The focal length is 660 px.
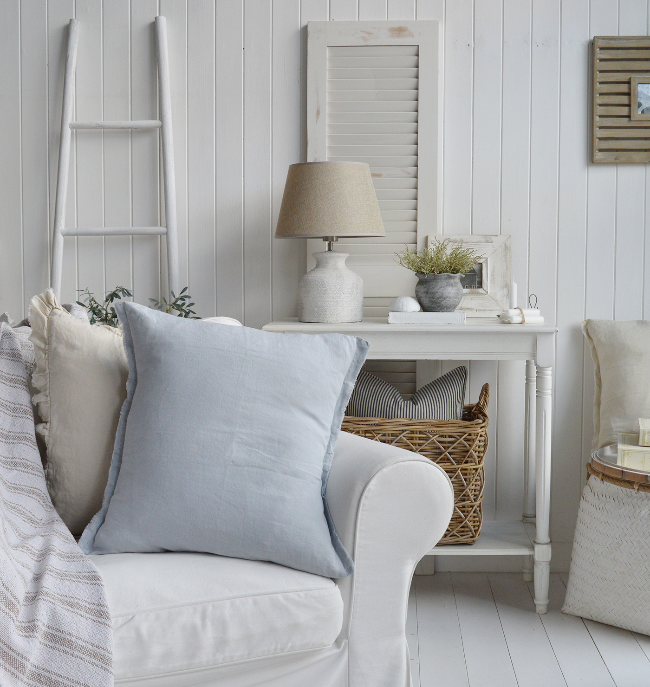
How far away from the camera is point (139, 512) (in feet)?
4.08

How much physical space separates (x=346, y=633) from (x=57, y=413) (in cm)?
74

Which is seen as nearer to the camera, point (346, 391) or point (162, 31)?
point (346, 391)

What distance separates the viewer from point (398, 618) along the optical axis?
1247mm

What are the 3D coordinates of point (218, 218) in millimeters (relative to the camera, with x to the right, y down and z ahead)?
(-369, -433, 2281)

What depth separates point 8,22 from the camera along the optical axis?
2.25m

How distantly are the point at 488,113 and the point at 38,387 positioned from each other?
1662mm

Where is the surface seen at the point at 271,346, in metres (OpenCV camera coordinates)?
(-0.11, 0.01, 1.39)

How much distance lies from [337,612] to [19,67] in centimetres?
208

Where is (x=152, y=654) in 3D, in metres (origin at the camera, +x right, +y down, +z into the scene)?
(-0.28, 0.51, 1.08)

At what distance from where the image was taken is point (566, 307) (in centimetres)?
225

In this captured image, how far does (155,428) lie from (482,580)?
4.60 feet

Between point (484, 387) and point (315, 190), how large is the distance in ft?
2.58

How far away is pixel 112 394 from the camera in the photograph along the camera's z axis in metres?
1.42

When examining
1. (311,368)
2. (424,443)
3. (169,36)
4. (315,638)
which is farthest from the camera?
(169,36)

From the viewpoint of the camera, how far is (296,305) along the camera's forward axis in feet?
7.54

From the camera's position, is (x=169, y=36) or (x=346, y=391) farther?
(x=169, y=36)

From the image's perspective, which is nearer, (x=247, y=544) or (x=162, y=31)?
(x=247, y=544)

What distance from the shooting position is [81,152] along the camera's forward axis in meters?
2.27

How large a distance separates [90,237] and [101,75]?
0.55 metres

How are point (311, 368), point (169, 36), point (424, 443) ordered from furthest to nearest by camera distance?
point (169, 36)
point (424, 443)
point (311, 368)

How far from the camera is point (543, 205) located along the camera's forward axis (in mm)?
2227

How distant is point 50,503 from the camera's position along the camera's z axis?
135cm
